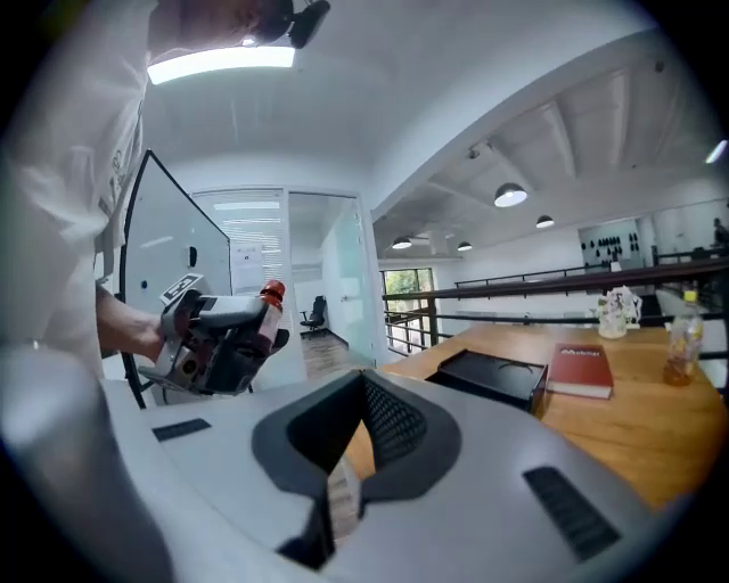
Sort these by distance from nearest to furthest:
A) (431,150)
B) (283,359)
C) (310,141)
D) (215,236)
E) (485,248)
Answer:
1. (215,236)
2. (431,150)
3. (283,359)
4. (310,141)
5. (485,248)

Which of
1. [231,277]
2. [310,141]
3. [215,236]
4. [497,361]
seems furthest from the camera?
[310,141]

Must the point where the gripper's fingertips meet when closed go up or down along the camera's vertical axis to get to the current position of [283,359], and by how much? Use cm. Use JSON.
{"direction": "down", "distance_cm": 69.5}

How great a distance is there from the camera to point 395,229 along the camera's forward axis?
5616 mm

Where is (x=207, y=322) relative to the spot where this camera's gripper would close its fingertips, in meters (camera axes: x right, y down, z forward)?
(-0.154, -0.018, 0.031)

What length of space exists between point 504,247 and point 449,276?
2.719 meters

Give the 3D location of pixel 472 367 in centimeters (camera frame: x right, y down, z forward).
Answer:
(27.8, 20.6, 38.7)

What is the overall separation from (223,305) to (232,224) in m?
1.992

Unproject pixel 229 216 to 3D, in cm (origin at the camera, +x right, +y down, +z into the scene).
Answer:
(-147.5, -77.8, 149.2)

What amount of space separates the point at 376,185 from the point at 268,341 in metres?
2.464

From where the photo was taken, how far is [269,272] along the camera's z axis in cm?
163.8

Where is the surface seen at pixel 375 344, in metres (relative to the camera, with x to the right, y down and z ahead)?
(0.115, 0.704, 2.114)

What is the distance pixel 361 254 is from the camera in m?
2.190

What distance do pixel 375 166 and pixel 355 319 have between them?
2234mm

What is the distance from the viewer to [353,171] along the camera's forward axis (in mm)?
2160

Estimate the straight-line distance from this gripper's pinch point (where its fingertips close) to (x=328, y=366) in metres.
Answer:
2.917

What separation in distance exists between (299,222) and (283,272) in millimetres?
782

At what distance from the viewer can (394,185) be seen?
1.780 meters

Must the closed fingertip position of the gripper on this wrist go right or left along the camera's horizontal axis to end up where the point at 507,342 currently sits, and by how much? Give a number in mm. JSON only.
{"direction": "right", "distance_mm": 628}

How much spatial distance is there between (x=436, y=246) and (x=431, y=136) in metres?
4.075

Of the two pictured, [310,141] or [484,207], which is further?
[484,207]

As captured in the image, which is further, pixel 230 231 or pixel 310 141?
pixel 310 141

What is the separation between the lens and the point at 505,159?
2647 mm

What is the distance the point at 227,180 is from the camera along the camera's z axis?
1.509 m

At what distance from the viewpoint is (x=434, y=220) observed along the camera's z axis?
5572 millimetres

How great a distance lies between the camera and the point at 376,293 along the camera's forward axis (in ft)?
7.041

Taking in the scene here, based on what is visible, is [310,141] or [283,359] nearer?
[283,359]
